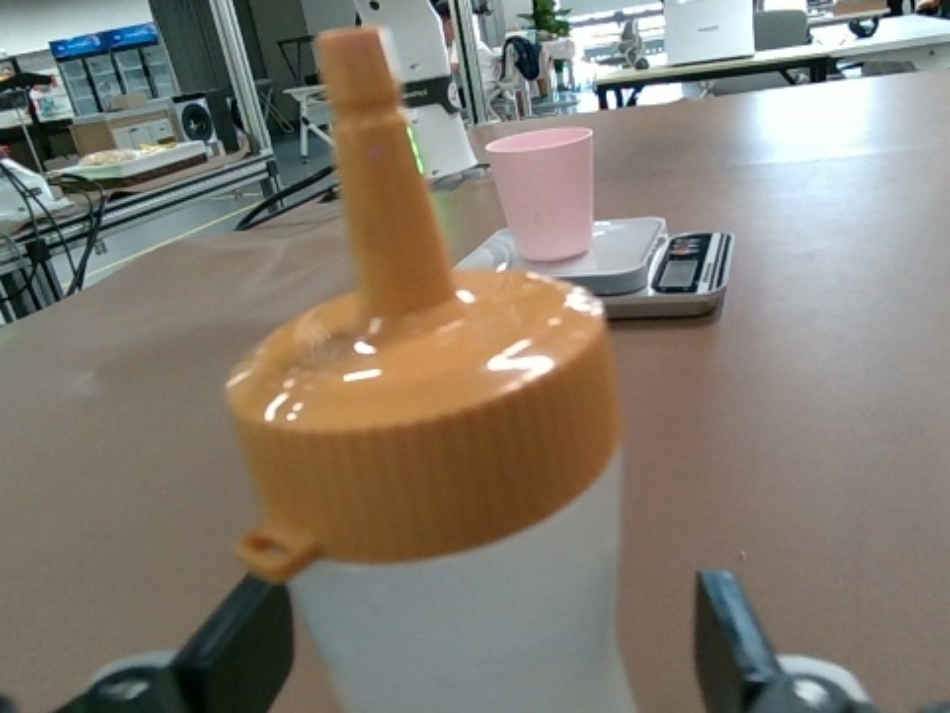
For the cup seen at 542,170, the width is 7 centimetres.
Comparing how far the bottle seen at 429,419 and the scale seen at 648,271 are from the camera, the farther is the scale.
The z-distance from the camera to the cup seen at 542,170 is 51 centimetres.
